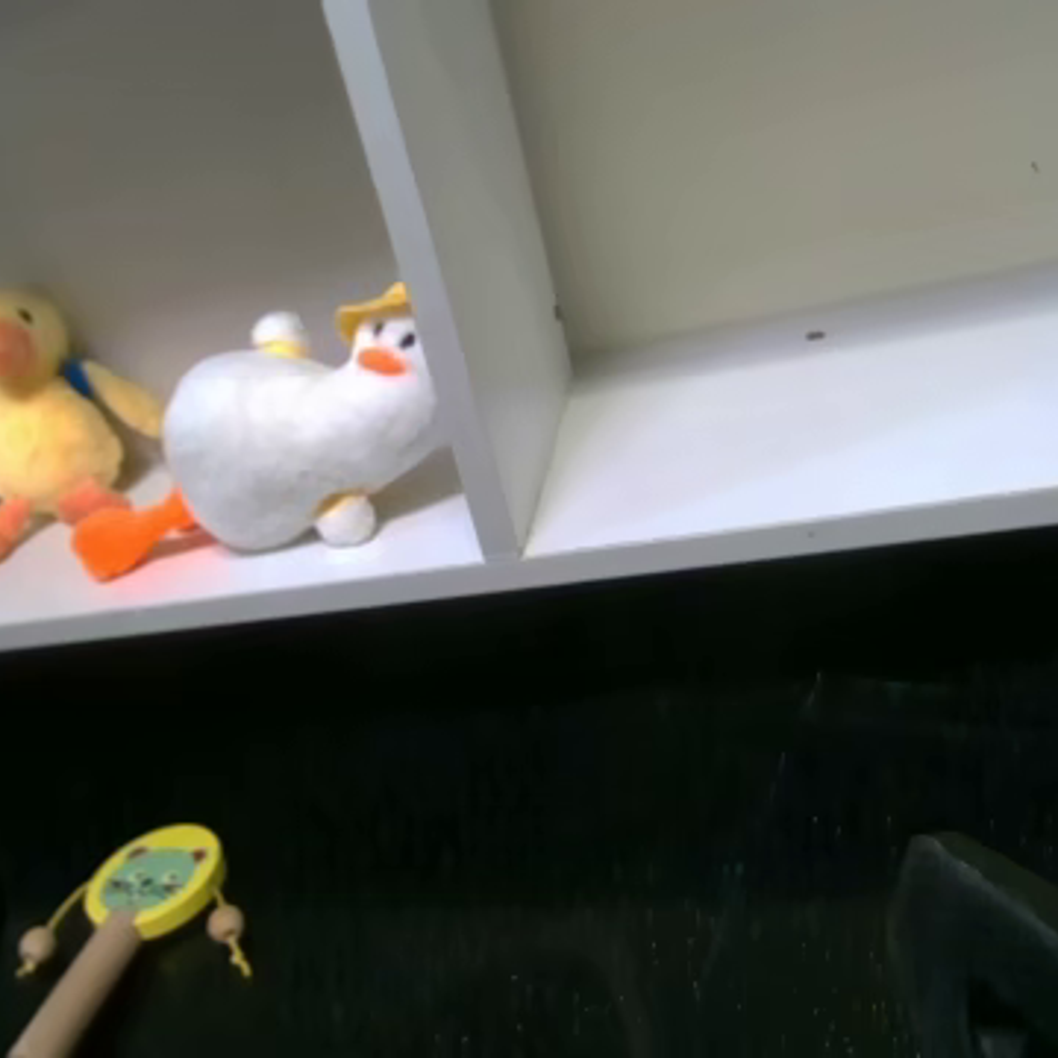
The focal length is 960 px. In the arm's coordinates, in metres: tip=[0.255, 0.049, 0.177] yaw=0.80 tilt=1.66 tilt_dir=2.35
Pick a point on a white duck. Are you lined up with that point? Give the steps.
White duck: pixel (295, 436)
Spot straight below the gripper: below the picture
Error right in the picture ≈ -0.079 m
Error up in the picture ≈ 0.209 m
Picture right, in the arm's axes = (cos(yaw), sin(yaw)) = (cos(0.80), sin(0.80)) = (0.697, 0.717)
Picture up, in the arm's axes = (-sin(yaw), cos(yaw)) = (-0.717, 0.697)
Move = error right × picture right + error up × picture up = -0.079 × (0.697, 0.717) + 0.209 × (-0.717, 0.697) = (-0.205, 0.089) m
New position = tip + move = (0.255, 0.049) + (-0.205, 0.089) = (0.050, 0.138) m
Length of the move = √((-0.205)² + 0.089²) = 0.223 m
Lined up (within 0.02 m)? 0.223 ≥ 0.02, so no
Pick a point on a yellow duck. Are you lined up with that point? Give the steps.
Yellow duck: pixel (30, 412)
Spot straight below the gripper: below the picture
Error right in the picture ≈ -0.211 m
Error up in the picture ≈ 0.286 m
Picture right, in the arm's axes = (cos(yaw), sin(yaw)) = (cos(0.80), sin(0.80)) = (0.697, 0.717)
Picture up, in the arm's axes = (-sin(yaw), cos(yaw)) = (-0.717, 0.697)
Move = error right × picture right + error up × picture up = -0.211 × (0.697, 0.717) + 0.286 × (-0.717, 0.697) = (-0.352, 0.048) m
New position = tip + move = (0.255, 0.049) + (-0.352, 0.048) = (-0.097, 0.097) m
Length of the move = √((-0.352)² + 0.048²) = 0.355 m
Lined up (within 0.02 m)? 0.355 ≥ 0.02, so no
